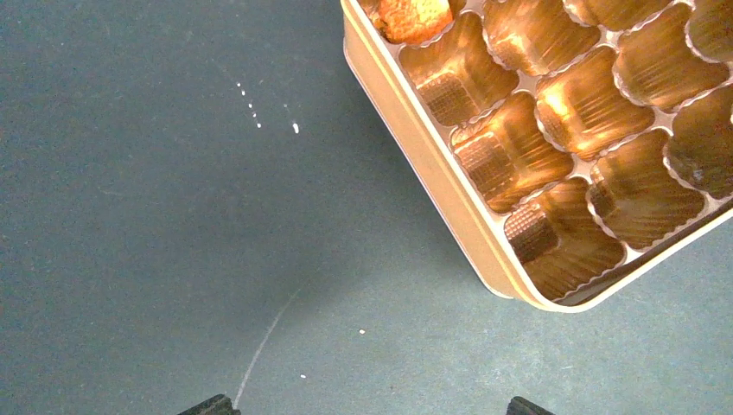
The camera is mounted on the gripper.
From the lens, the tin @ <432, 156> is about 16.5 centimeters away.
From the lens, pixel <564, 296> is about 15.7 centimeters away.
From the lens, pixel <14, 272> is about 19.5 centimeters away.
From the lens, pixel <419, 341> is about 19.9 centimeters away.
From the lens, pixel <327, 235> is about 20.3 centimeters away.
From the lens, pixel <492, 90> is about 18.5 centimeters away.
